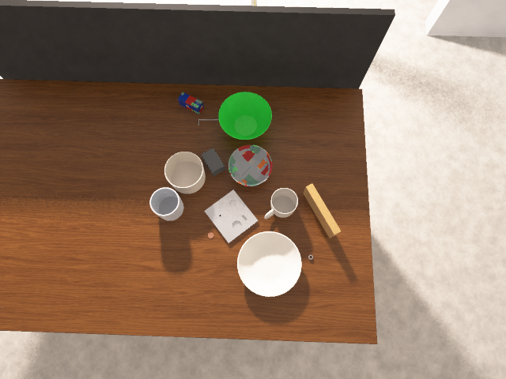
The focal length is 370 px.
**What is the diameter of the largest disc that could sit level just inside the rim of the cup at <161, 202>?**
approx. 79 millimetres

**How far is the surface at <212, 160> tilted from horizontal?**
approx. 1°

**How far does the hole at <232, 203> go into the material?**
approx. 3 millimetres

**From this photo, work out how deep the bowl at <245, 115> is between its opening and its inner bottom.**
approx. 70 millimetres

